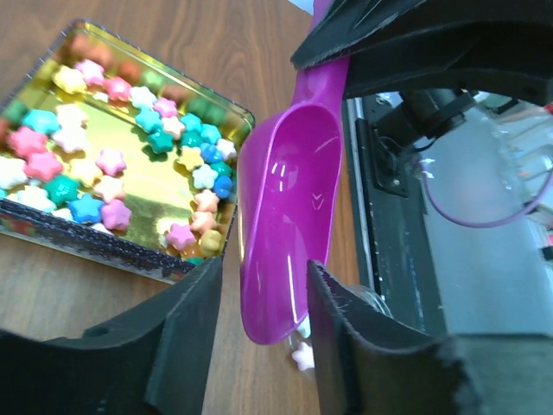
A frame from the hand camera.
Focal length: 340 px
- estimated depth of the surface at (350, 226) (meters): 0.427
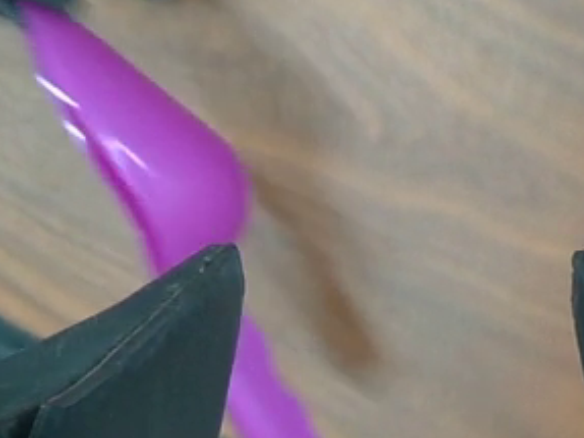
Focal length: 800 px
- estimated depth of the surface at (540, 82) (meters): 0.383
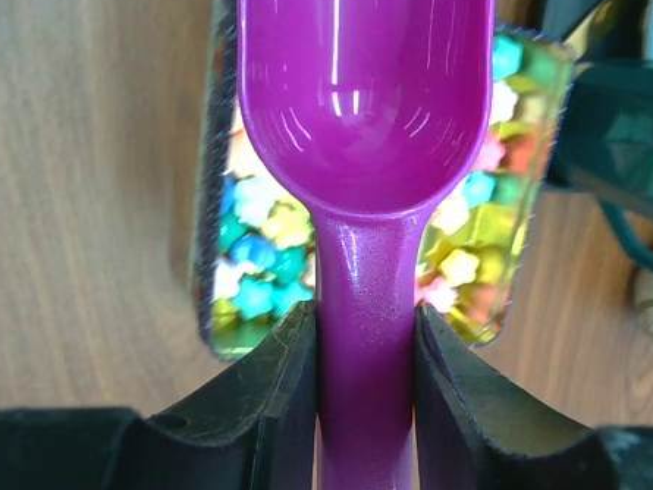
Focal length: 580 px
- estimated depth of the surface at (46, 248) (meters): 0.279
